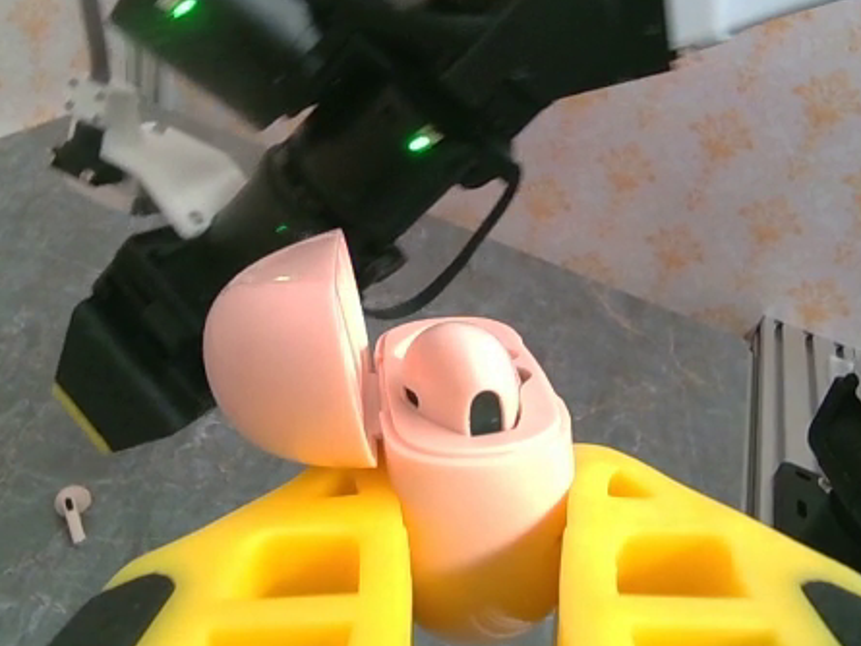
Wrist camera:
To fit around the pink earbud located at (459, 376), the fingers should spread 0.013m.
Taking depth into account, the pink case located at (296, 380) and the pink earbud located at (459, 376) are 0.018m apart.
